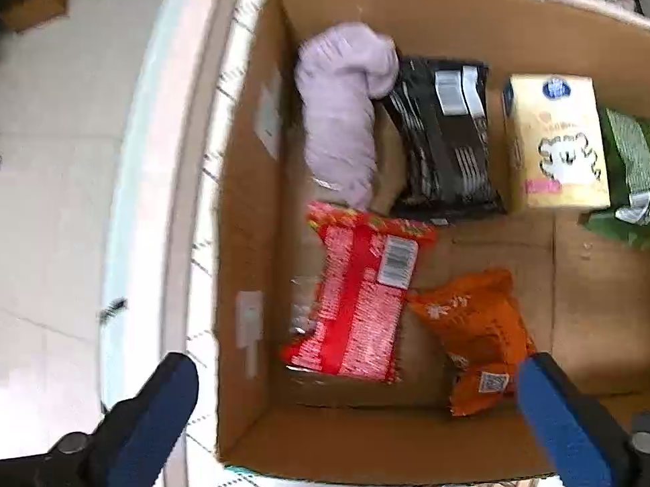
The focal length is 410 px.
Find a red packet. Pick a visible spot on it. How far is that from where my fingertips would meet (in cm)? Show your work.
Where the fingertips would meet: at (354, 344), depth ≈ 13.1 cm
Red packet: at (360, 298), depth ≈ 22.4 cm
Forward = object depth - fingertip depth = 22.4 - 13.1 = 9.3 cm
Right of the fingertips ≈ 0.3 cm
Down from the fingertips ≈ -0.1 cm
Straight-line distance = √(forward² + right² + down²) = √(9.3² + 0.3² + (-0.1)²) = 9.3 cm
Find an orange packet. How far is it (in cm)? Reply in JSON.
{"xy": [476, 338], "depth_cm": 21.8}
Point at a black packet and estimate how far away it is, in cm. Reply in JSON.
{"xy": [443, 136], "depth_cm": 24.6}
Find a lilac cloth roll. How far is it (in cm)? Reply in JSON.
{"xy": [339, 110], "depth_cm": 22.0}
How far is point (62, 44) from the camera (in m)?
0.99
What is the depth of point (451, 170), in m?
0.24
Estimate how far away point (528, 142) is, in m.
0.23
